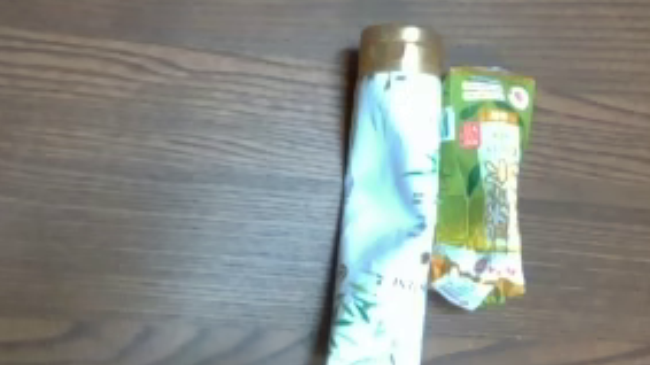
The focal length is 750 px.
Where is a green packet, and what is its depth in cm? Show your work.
Position in the image: (485, 95)
Edge pixels: (476, 309), (488, 70)
Size in the image = sqrt((488 - 476)^2 + (309 - 70)^2) = 239 px
Real size ≈ 13.9 cm
Distance from the camera = focal length * real size / size in the image = 750 * 13.9 / 239 = 43.6 cm
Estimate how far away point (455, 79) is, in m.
0.433
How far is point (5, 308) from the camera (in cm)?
40.9
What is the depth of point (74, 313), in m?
0.416
